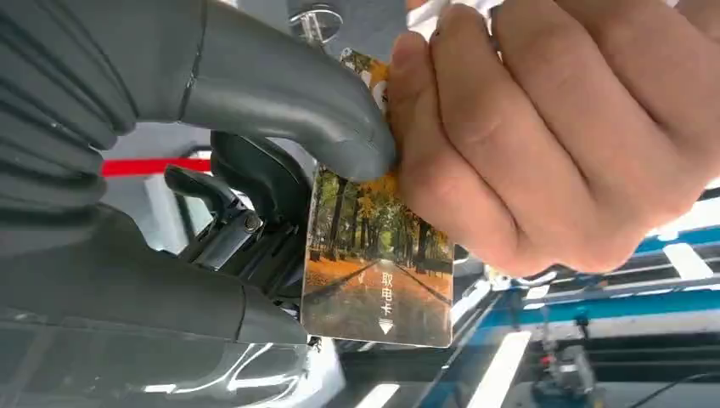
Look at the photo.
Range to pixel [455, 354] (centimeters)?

336.7

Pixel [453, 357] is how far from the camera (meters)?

3.332

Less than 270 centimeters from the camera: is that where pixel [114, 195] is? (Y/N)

N

